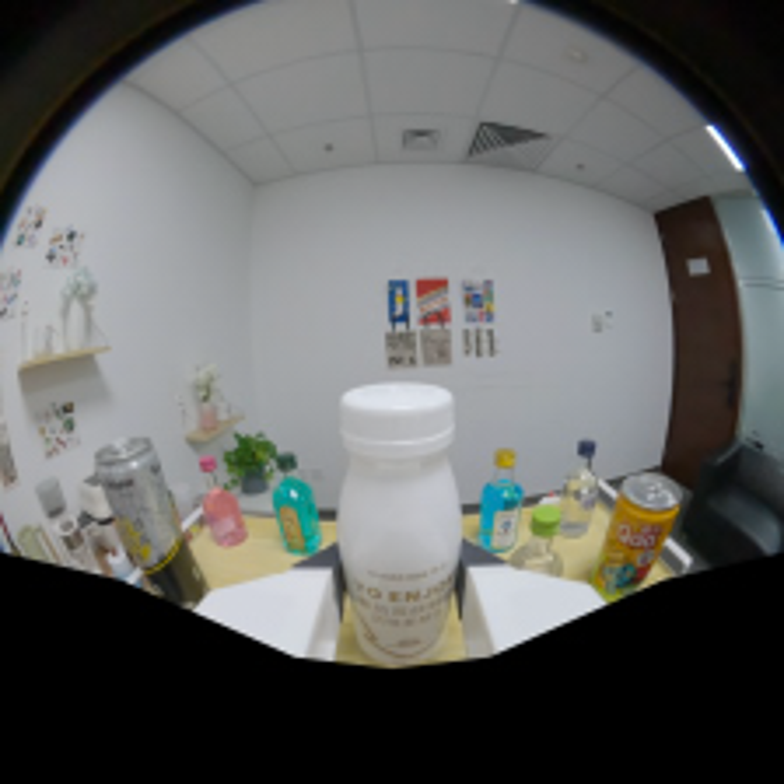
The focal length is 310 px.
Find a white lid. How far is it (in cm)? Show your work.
Position in the image: (379, 421)
Edge pixels: (341, 420), (453, 420)
Span in the image = 453 - 341 = 112 px
Physical span ≈ 3.1 cm
Distance = focal length · physical span / span in the image = 310 · 3.1 / 112 = 8.6 cm
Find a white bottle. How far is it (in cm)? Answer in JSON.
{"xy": [397, 516], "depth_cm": 8.5}
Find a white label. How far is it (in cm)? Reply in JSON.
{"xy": [505, 523], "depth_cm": 23.8}
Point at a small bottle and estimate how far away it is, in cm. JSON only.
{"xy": [502, 498], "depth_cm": 24.0}
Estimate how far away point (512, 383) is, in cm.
195.5
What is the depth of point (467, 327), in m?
1.900
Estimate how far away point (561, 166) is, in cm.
147.1
